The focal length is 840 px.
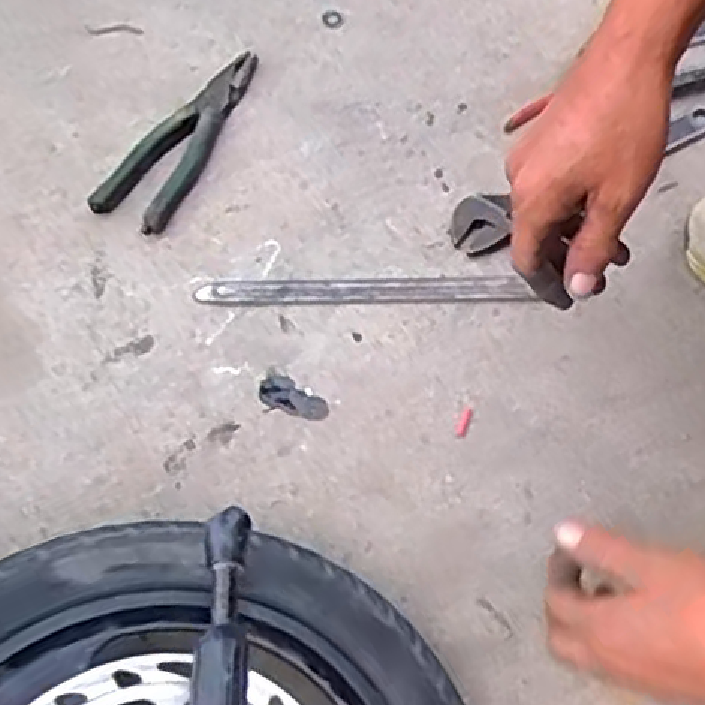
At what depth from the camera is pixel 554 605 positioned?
1.451 feet

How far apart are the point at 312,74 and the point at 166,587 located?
0.472 metres

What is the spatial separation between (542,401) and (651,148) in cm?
23.2

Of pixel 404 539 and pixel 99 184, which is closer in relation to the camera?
pixel 404 539

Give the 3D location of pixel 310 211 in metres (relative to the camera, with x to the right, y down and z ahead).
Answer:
(-0.031, -0.111, 0.686)

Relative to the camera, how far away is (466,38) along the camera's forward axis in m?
0.759

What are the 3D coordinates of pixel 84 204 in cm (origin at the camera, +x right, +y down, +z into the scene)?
(-20.5, -11.4, 69.4)

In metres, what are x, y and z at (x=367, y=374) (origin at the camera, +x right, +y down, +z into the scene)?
(0.012, 0.017, 0.614)

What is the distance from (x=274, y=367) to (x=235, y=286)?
0.074m

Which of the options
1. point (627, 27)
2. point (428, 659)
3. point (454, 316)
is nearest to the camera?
point (627, 27)

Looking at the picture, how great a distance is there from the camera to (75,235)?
2.265ft

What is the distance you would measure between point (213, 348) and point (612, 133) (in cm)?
34.1

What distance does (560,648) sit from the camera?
45.0 cm

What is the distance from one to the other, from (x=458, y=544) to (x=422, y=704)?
0.412ft

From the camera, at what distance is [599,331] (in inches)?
24.10

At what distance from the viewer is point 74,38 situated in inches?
31.11

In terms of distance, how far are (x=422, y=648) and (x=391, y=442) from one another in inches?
6.33

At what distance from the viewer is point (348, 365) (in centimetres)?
61.9

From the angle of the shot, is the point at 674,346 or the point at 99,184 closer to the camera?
the point at 674,346

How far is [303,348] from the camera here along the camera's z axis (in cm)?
63.0

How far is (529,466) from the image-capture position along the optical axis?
22.58 inches

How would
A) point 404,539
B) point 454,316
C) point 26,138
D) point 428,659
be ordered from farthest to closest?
point 26,138 → point 454,316 → point 404,539 → point 428,659

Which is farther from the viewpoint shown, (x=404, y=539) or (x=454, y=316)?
(x=454, y=316)
